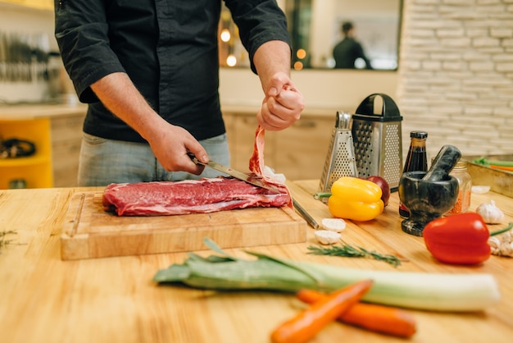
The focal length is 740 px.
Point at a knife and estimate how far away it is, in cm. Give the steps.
Pixel: (235, 174)
Edge pixels: (188, 156), (281, 192)
Size in pixels = √((281 − 188)² + (192 − 156)²) = 100 px
Real size ≈ 19.1 cm
Distance from the camera = focal length × real size / size in pixels = 740 × 19.1 / 100 = 141.3 cm
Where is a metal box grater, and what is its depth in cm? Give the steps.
Pixel: (379, 139)
Edge pixels: (374, 93), (391, 190)
Size in pixels = √((391 − 374)² + (190 − 93)²) = 98 px
Real size ≈ 20.6 cm
Distance from the camera = focal length × real size / size in pixels = 740 × 20.6 / 98 = 155.6 cm
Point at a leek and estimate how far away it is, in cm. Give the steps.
Pixel: (333, 281)
Edge pixels: (158, 271), (497, 295)
Size in pixels = √((497 − 158)² + (295 − 271)²) = 340 px
Real size ≈ 47.9 cm
Distance from the camera = focal length × real size / size in pixels = 740 × 47.9 / 340 = 104.3 cm
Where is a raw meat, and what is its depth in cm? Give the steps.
Pixel: (197, 193)
Edge pixels: (104, 204), (284, 185)
Size in pixels = √((284 − 104)² + (204 − 185)²) = 181 px
Real size ≈ 32.7 cm
Distance from the camera = focal length × real size / size in pixels = 740 × 32.7 / 181 = 133.7 cm
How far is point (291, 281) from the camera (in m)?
1.05
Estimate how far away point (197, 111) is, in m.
1.76
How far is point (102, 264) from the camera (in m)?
1.16
